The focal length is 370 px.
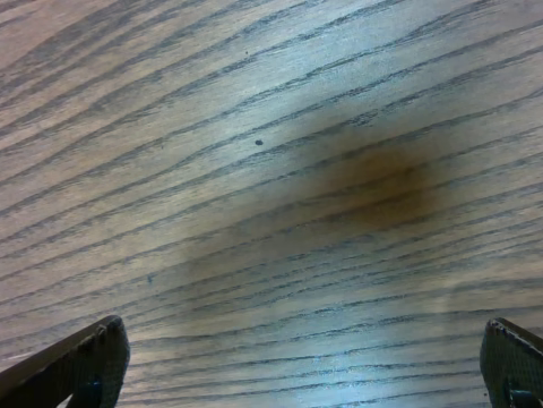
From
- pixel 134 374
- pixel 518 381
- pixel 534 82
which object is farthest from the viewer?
pixel 134 374

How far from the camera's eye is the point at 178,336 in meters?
0.143

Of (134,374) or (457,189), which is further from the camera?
(134,374)

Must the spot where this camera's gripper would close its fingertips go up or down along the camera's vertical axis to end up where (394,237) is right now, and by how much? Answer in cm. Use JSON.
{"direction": "up", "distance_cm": 2.3}

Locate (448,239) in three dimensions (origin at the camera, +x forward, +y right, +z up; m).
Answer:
(0.116, 0.058, -0.012)

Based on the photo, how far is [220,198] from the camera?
0.129 metres

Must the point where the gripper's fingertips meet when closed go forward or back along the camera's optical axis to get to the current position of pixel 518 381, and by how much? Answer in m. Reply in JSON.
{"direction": "back", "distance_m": 0.019}

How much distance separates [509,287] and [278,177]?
0.279 feet

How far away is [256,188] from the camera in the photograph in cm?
12.6

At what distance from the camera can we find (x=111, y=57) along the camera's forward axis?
127 millimetres

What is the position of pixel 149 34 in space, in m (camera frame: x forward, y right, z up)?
(0.123, -0.040, 0.056)

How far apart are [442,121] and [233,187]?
2.80 inches

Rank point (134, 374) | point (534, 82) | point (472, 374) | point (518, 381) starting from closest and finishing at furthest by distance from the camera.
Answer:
point (518, 381), point (534, 82), point (472, 374), point (134, 374)

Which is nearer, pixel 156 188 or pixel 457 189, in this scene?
pixel 457 189

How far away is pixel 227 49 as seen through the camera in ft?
0.390

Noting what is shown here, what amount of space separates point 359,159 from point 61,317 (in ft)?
0.430

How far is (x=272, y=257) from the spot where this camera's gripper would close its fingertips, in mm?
39

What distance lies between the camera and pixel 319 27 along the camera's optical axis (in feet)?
0.367

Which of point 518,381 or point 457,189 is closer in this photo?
point 518,381

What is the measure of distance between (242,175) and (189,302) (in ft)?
0.172

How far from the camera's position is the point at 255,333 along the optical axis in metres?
0.137

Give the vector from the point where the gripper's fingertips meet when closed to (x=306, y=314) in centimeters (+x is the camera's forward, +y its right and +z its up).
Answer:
(3.7, 0.5, -0.5)

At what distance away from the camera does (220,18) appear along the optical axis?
0.118 m

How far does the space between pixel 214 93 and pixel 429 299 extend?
100 millimetres

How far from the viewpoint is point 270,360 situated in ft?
0.451

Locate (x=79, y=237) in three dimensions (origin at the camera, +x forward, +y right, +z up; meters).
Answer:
(0.143, -0.071, -0.012)
